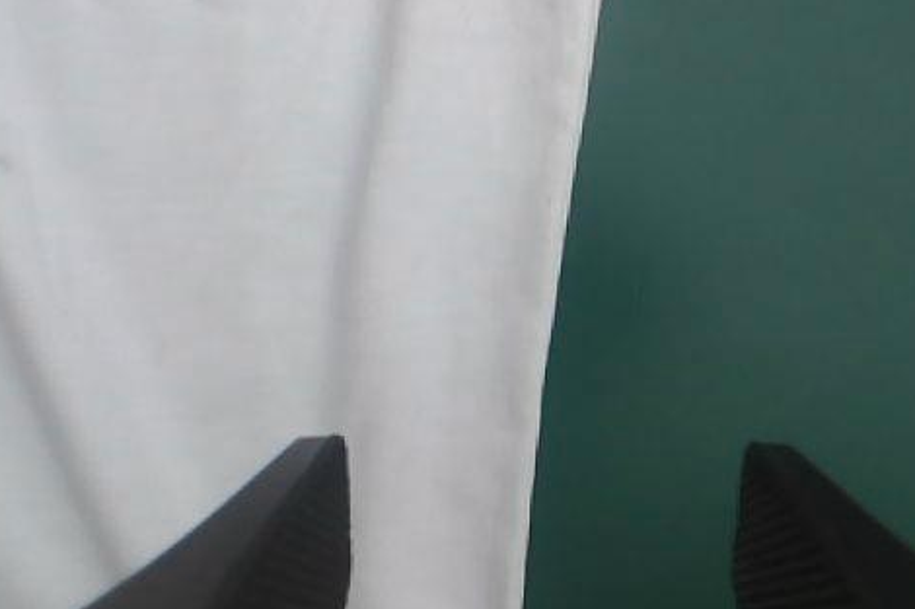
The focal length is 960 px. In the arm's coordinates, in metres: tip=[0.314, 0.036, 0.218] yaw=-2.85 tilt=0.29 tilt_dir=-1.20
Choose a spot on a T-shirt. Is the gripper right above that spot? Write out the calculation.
T-shirt: at (205, 187)
Going straight down, the gripper lands at: (548, 337)
Offset right in the image ≈ -0.091 m
Offset up in the image ≈ 0.038 m
Image right, in the arm's axes = (cos(yaw), sin(yaw)) = (cos(-2.85), sin(-2.85)) = (-0.958, -0.287)
Image up, in the arm's axes = (-sin(yaw), cos(yaw)) = (0.287, -0.958)
Move = offset right × image right + offset up × image up = -0.091 × (-0.958, -0.287) + 0.038 × (0.287, -0.958) = (0.098, -0.010) m
Goal = tip + move = (0.314, 0.036) + (0.098, -0.010) = (0.412, 0.026) m
Length of the move = √(0.098² + (-0.010)²) = 0.099 m
Lined up (within 0.02 m)? 0.099 ≥ 0.02, so no
